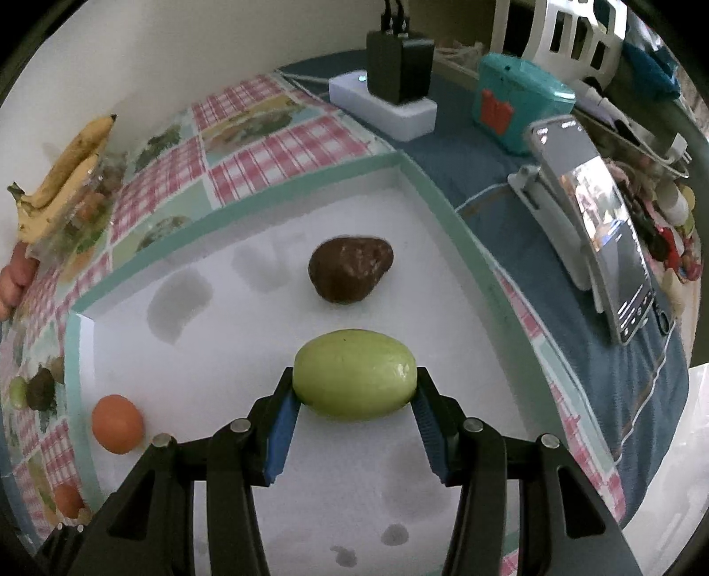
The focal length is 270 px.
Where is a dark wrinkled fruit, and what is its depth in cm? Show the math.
Location: (345, 266)
Opposite edges: (308, 270), (387, 270)
Apparent span = 387 − 308 = 79 px
Actual span ≈ 4.0 cm
Distance = focal length × actual span ÷ apparent span = 270 × 4.0 ÷ 79 = 13.7 cm
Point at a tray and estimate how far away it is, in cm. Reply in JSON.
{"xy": [358, 484], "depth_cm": 11.6}
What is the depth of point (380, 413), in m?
0.098
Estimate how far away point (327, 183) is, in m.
0.162
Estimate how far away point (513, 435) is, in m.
0.117
